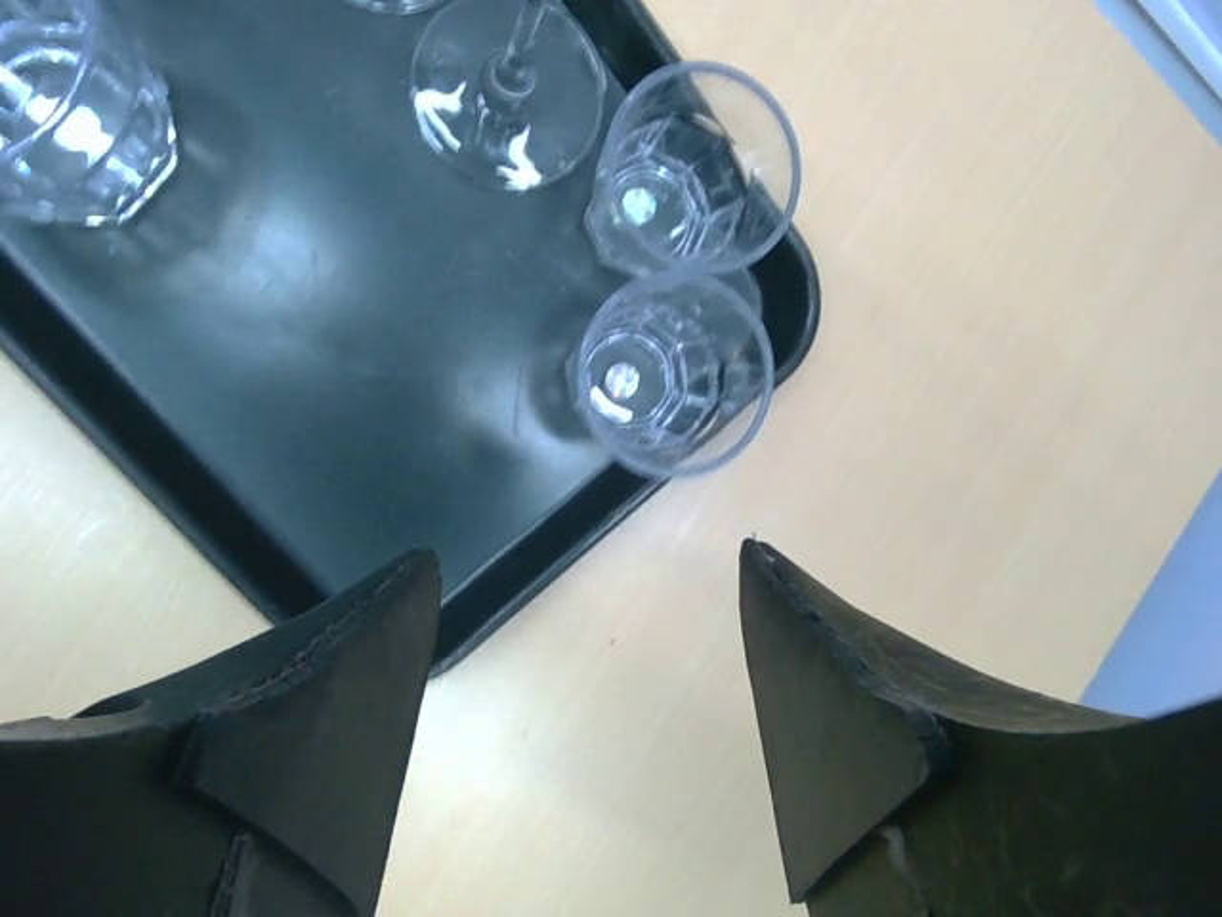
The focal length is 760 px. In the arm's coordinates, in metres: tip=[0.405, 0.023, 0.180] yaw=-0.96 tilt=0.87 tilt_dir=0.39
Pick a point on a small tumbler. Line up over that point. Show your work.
Small tumbler: pixel (86, 125)
Where the gripper would land: (504, 503)
Error right in the picture ≈ -0.139 m
Error up in the picture ≈ 0.131 m
Picture right, in the arm's axes = (cos(yaw), sin(yaw)) = (cos(-0.96), sin(-0.96)) = (0.574, -0.819)
Picture up, in the arm's axes = (-sin(yaw), cos(yaw)) = (0.819, 0.574)
Move = error right · picture right + error up · picture up = -0.139 · (0.574, -0.819) + 0.131 · (0.819, 0.574) = (0.028, 0.189) m
Target = tip + move = (0.405, 0.023) + (0.028, 0.189) = (0.433, 0.212) m
Length of the move = √(0.028² + 0.189²) = 0.191 m
Lined up to begin with (within 0.02 m)? 0.191 ≥ 0.02, so no
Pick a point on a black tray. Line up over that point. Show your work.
Black tray: pixel (316, 344)
Where the gripper would land: (504, 503)
Error right in the picture ≈ -0.068 m
Error up in the picture ≈ 0.060 m
Picture right, in the arm's axes = (cos(yaw), sin(yaw)) = (cos(-0.96), sin(-0.96)) = (0.574, -0.819)
Picture up, in the arm's axes = (-sin(yaw), cos(yaw)) = (0.819, 0.574)
Move = error right · picture right + error up · picture up = -0.068 · (0.574, -0.819) + 0.060 · (0.819, 0.574) = (0.010, 0.090) m
Target = tip + move = (0.405, 0.023) + (0.010, 0.090) = (0.415, 0.113) m
Length of the move = √(0.010² + 0.090²) = 0.091 m
Lined up to begin with (within 0.02 m)? 0.091 ≥ 0.02, so no
